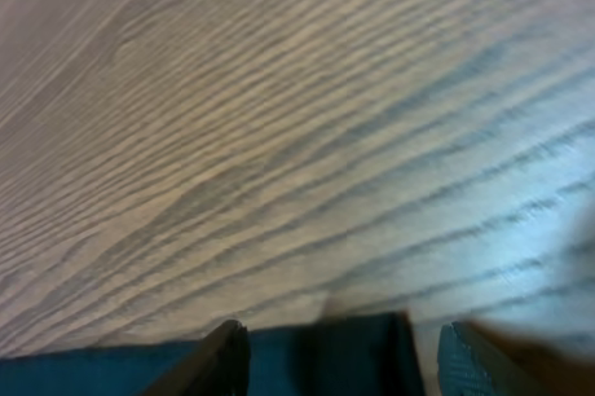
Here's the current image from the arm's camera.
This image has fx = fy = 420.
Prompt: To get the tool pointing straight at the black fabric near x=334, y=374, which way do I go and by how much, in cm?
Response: 0.2 cm to the left, then 2.2 cm down

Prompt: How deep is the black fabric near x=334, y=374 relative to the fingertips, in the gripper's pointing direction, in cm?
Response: roughly 1.1 cm

